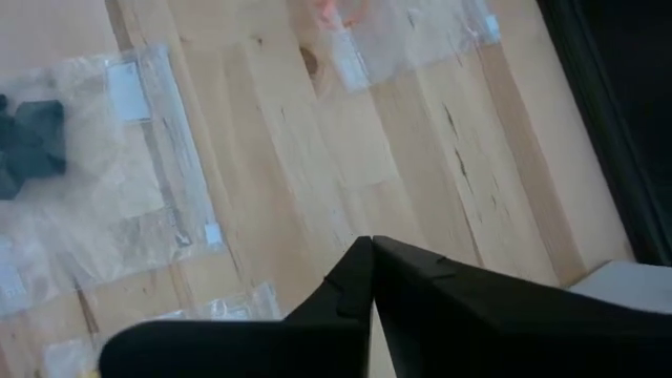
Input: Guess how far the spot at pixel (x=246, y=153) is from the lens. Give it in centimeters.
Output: 25.7 cm
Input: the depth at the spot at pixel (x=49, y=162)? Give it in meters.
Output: 0.233 m
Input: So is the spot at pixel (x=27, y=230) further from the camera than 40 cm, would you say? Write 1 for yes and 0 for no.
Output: 0
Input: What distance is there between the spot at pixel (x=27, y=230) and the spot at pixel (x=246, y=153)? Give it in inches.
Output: 6.0 in
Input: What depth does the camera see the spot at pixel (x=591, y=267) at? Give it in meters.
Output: 0.288 m
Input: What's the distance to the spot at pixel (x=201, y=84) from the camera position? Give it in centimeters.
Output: 25.8 cm
